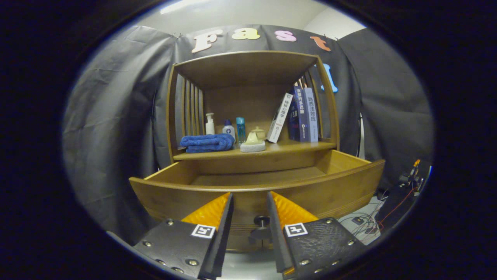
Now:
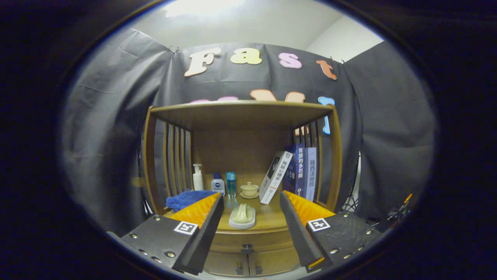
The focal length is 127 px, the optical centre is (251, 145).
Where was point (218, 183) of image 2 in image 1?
[229, 129]
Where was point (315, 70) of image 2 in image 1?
[310, 43]
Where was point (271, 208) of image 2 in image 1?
[279, 145]
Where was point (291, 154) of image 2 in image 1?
[291, 95]
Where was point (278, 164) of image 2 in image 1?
[281, 104]
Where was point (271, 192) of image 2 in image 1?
[278, 129]
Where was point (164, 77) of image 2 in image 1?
[172, 56]
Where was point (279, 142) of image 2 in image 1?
[281, 93]
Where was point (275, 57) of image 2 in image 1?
[271, 33]
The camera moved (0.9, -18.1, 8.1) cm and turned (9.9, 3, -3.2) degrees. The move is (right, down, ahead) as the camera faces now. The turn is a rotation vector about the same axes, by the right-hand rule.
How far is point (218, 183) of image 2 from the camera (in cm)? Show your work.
In image 1: (229, 129)
Lens distortion: too large to triangulate
Depth by eye ≈ 53.8 cm
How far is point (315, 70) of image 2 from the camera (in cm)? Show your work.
In image 1: (310, 43)
Lens distortion: too large to triangulate
Depth by eye ≈ 76.2 cm
